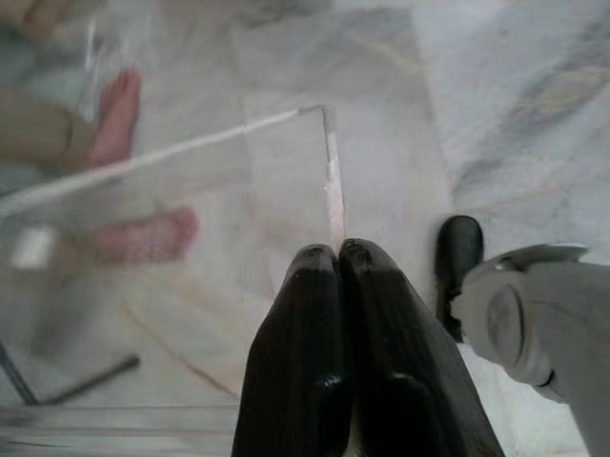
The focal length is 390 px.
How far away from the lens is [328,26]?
2.225 ft

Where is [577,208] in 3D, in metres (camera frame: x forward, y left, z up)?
(0.579, -0.405, 0.025)

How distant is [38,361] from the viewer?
41.24 inches

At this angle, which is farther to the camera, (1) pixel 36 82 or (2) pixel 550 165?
(1) pixel 36 82

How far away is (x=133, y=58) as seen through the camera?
0.828 meters

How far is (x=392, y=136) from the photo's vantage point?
641 millimetres

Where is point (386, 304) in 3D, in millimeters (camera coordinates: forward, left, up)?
(66, -13, -14)

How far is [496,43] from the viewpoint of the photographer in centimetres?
61.1

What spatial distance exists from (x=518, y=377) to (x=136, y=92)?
825mm

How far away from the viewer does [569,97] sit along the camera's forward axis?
0.586m

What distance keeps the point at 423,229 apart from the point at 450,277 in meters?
0.089

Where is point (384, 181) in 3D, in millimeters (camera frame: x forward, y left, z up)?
(642, -127, 73)

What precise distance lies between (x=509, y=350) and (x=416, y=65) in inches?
19.97

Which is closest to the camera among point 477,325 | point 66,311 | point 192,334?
point 477,325

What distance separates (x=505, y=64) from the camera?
0.607 m

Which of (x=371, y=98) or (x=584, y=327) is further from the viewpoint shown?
(x=371, y=98)

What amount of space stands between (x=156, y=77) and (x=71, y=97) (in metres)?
0.227

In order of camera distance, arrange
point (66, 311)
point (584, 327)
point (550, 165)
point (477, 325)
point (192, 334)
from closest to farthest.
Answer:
point (584, 327) → point (477, 325) → point (550, 165) → point (192, 334) → point (66, 311)

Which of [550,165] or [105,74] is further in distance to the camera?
[105,74]

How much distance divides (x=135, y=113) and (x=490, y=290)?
2.449 feet

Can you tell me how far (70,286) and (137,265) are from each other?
0.360 m

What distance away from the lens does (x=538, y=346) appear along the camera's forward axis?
0.771ft

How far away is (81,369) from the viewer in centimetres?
100.8
